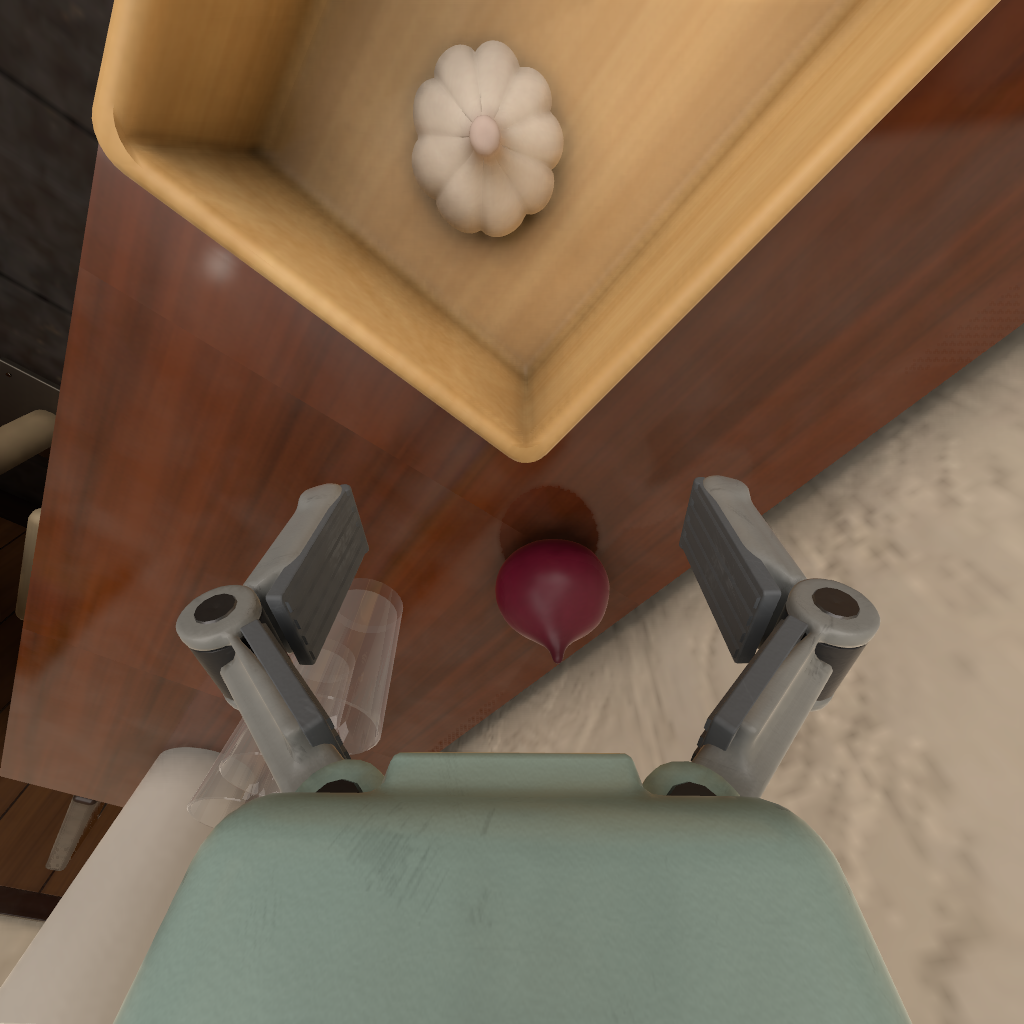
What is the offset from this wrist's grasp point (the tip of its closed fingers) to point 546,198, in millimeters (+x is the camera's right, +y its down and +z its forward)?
(10, -118, 35)

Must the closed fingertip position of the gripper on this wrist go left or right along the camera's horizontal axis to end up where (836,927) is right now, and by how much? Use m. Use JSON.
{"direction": "right", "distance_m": 0.027}

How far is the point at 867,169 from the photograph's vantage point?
189 mm

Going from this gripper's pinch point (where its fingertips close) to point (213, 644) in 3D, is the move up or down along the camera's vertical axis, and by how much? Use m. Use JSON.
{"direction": "down", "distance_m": 0.025}

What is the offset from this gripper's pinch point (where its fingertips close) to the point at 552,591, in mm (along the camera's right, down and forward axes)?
(21, 45, 126)

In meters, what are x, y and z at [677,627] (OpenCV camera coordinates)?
(0.117, 0.082, 0.324)

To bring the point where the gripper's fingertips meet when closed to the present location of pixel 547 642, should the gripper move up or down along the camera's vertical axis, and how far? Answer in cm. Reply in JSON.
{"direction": "down", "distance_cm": 7.7}

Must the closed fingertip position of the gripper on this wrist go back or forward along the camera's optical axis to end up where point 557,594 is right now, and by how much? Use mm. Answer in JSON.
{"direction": "forward", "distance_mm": 126}

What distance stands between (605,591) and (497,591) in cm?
6.7

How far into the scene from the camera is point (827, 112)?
0.414ft

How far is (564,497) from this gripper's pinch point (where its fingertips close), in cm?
15.6

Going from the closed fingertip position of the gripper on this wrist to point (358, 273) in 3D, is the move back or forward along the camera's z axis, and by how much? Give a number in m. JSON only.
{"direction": "forward", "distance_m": 0.038}

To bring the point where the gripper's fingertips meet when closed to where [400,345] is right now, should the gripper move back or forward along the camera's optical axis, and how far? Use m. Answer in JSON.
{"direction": "forward", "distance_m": 0.022}

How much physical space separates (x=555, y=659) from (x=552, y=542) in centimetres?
6.9

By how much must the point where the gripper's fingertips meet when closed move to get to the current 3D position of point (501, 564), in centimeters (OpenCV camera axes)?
(-1.0, 3.7, 18.8)

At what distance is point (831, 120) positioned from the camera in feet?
0.399

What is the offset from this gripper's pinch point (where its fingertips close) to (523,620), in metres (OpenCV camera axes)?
(0.004, 0.064, 0.136)

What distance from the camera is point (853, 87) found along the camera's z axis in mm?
122

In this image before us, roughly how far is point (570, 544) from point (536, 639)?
0.200 feet

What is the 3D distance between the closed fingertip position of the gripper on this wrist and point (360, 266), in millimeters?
124
